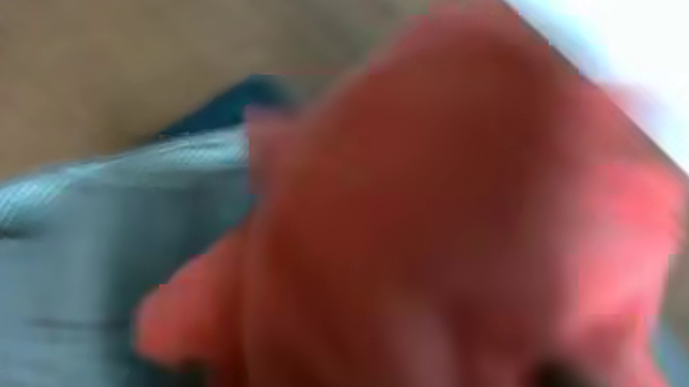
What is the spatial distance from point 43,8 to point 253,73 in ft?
0.343

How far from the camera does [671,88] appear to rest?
36.6 centimetres

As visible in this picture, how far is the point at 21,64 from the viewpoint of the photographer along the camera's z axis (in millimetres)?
284

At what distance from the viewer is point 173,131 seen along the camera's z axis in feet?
0.972

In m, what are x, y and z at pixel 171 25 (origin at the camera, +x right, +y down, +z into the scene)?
(-0.090, -0.088, 0.319)

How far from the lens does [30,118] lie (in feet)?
0.904

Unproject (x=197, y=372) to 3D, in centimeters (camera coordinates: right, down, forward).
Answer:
(-2.1, 2.6, 9.1)

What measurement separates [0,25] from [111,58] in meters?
0.050

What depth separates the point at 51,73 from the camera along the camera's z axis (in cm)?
28.7

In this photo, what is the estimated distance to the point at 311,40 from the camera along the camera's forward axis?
0.346 meters

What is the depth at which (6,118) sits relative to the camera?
0.272 metres

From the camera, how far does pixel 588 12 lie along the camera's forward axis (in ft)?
1.209
